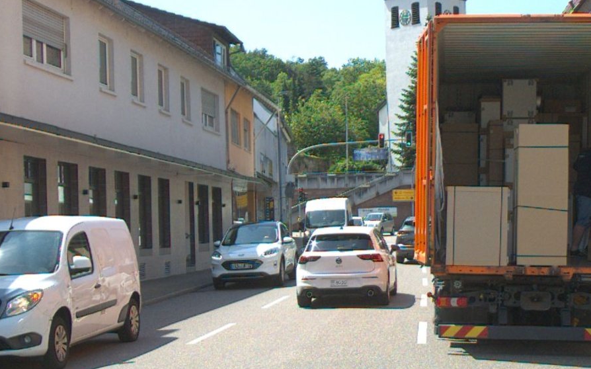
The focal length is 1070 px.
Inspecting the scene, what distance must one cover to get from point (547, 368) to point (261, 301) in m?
11.8

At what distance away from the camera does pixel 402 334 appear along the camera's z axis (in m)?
14.9

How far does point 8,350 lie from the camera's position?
12.2 meters

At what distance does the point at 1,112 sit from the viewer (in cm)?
2134

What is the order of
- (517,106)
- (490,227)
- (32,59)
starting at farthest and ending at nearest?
(32,59), (517,106), (490,227)

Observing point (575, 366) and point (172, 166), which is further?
point (172, 166)

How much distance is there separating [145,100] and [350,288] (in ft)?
43.9

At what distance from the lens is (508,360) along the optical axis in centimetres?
1221

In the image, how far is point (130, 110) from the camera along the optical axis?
2936 cm

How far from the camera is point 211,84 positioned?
38535 millimetres

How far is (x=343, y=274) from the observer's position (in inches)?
757

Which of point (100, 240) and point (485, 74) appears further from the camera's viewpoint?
point (485, 74)

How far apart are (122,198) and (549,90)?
43.7 ft

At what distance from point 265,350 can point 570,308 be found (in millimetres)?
3788

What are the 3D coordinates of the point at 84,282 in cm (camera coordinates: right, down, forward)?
(-266, 118, 1351)

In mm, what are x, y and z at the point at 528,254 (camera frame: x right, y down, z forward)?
(2778, 797, 12636)

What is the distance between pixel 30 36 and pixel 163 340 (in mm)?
10138

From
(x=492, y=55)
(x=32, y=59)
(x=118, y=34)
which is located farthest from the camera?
(x=118, y=34)

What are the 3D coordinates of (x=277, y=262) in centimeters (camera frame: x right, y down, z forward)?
(-46, 193, 2773)

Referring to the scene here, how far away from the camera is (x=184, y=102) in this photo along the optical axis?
35.5 meters

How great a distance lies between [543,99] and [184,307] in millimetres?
8498

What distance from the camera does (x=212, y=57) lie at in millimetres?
41888

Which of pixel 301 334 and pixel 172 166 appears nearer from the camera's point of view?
pixel 301 334
